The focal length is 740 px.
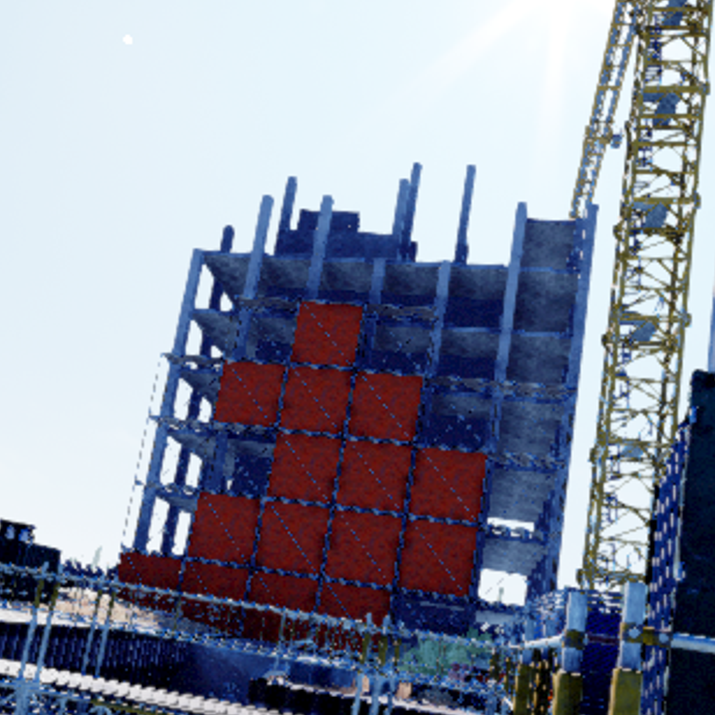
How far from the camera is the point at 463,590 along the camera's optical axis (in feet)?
123

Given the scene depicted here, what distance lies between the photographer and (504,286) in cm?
4825

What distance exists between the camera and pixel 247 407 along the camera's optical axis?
4311cm

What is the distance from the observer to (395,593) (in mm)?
39198

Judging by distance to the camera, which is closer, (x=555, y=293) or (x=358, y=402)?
(x=358, y=402)

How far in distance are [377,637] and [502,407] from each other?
15.6m

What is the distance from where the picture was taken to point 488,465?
39726 mm

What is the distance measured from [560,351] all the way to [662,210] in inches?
571

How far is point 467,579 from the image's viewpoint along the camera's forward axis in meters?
37.6

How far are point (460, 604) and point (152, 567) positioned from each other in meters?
17.5

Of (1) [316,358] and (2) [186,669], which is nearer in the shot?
(2) [186,669]

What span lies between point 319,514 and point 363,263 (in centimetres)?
1642

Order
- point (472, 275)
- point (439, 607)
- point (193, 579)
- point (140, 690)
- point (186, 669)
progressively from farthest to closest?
point (472, 275)
point (439, 607)
point (193, 579)
point (186, 669)
point (140, 690)

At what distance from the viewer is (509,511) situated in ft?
174

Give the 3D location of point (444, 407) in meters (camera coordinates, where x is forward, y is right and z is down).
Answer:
(46.08, 5.23, 3.39)

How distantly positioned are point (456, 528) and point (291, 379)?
41.9 feet

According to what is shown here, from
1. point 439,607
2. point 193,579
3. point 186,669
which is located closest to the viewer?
point 186,669

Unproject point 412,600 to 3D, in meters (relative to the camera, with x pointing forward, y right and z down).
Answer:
(40.01, 3.04, 13.70)

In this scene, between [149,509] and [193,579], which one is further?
[149,509]

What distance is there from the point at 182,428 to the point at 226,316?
799 centimetres

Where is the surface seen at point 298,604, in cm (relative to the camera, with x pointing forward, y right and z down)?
(3827, -323, 1345)

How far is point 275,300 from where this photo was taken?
46.0 metres

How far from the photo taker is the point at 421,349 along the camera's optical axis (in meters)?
48.8
